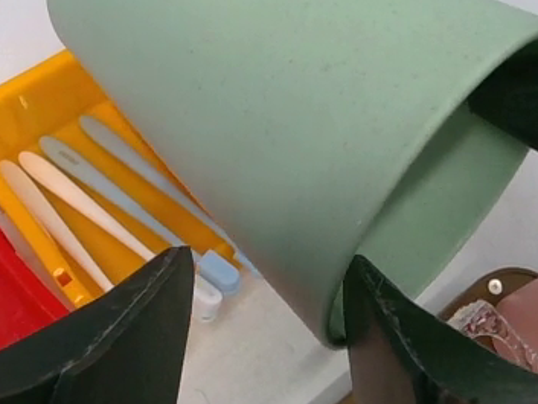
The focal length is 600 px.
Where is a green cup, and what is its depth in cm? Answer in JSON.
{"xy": [296, 70], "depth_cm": 11.7}
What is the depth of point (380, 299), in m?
0.107
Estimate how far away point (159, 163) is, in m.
0.429
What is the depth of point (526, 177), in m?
0.524
